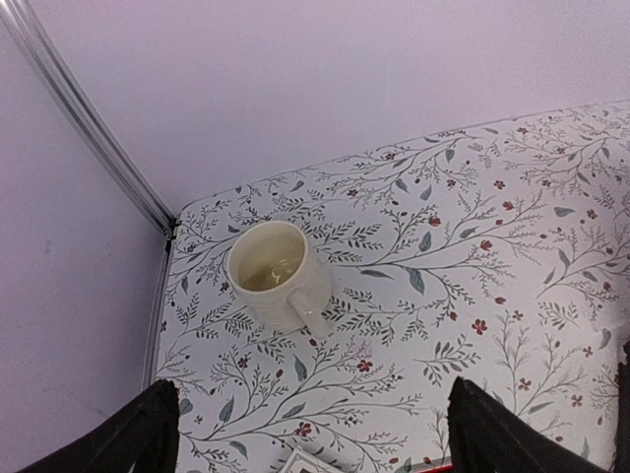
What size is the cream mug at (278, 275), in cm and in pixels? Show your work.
Actual size: about 13.6 cm
Edges: (250, 230), (316, 337)
Size in the image = sqrt((316 - 250)^2 + (337 - 230)^2) = 126 px
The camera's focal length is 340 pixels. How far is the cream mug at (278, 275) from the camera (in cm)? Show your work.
Distance = focal length * actual size / size in the image = 340 * 13.6 / 126 = 36.7 cm
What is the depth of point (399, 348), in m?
0.33
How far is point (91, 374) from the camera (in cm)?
33.3
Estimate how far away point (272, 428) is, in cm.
30.4
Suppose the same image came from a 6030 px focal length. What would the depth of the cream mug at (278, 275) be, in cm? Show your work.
Distance = focal length * actual size / size in the image = 6030 * 13.6 / 126 = 650.9 cm
